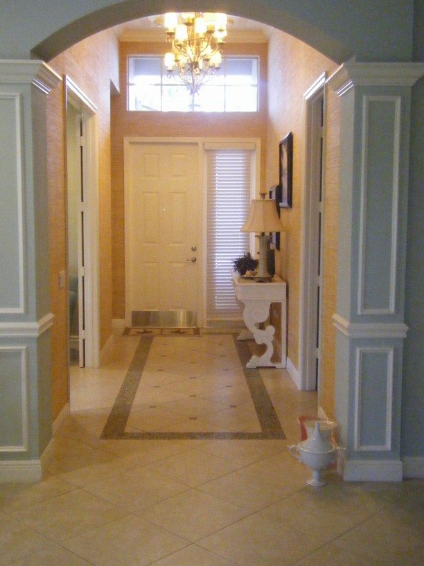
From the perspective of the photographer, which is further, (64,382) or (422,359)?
(64,382)

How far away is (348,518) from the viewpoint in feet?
9.97

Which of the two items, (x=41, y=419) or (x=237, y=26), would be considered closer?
(x=41, y=419)

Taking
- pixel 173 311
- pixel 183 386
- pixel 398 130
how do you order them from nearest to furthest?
pixel 398 130, pixel 183 386, pixel 173 311

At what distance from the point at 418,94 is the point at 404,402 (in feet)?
5.53

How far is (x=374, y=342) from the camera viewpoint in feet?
11.0

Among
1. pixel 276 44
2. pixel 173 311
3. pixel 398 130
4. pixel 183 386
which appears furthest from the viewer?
pixel 173 311

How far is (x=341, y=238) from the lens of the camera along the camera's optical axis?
11.4 ft

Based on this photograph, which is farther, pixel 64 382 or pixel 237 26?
pixel 237 26

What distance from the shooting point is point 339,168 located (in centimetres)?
373

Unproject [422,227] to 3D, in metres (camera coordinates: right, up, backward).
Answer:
(1.15, 0.30, -3.39)

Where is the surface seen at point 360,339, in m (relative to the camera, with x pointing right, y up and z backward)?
(0.80, -0.31, -3.36)

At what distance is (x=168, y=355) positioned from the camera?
6348 mm

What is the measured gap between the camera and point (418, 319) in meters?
3.44

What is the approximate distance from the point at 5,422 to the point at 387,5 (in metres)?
3.00

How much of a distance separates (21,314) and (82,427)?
127cm

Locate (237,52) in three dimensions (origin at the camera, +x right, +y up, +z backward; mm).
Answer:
(311, 2759, -7351)

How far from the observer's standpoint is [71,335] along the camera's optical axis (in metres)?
7.06

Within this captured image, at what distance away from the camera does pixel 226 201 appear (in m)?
7.61

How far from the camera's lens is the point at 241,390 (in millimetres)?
5175

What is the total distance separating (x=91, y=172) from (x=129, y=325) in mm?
2617

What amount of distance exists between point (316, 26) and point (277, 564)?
2.60 m

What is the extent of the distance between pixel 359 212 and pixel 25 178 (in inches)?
70.0
